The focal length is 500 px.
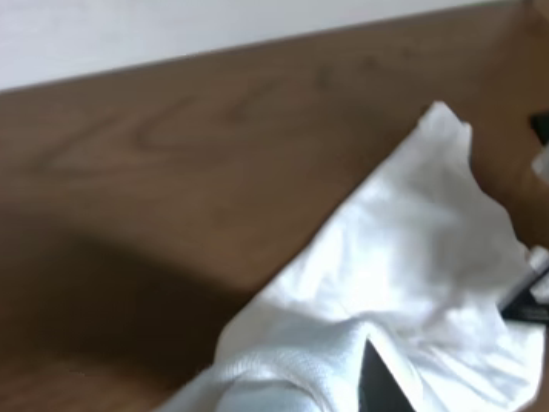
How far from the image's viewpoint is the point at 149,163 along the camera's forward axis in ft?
1.639

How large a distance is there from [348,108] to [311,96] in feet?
0.157

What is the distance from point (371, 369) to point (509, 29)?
3.004 ft

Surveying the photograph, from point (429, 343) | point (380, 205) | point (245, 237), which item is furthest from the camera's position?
point (380, 205)

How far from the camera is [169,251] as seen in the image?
17.69 inches

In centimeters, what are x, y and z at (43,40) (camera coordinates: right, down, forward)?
(-21.7, -15.7, 49.5)

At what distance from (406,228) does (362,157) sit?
0.109m

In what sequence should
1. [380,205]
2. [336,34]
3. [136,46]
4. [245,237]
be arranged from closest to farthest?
[245,237]
[380,205]
[136,46]
[336,34]

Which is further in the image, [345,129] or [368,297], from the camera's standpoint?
[345,129]

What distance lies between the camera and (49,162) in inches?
18.83

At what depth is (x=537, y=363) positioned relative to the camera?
0.428 meters

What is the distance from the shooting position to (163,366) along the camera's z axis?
392mm

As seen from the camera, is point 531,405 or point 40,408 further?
point 531,405

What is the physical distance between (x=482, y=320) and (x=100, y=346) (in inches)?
12.67

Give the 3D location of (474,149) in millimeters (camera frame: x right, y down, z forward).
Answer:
(256, -72, 613)

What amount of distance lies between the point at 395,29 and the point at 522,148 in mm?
264

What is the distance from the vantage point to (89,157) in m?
0.491

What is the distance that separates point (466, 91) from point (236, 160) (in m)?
0.373

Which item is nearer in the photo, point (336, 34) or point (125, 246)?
point (125, 246)

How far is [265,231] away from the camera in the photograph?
481mm

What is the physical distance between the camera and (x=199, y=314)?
0.421 metres

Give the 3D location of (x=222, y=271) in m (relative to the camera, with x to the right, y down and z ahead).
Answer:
(-0.044, 0.057, 0.447)

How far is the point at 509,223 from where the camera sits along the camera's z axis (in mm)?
539
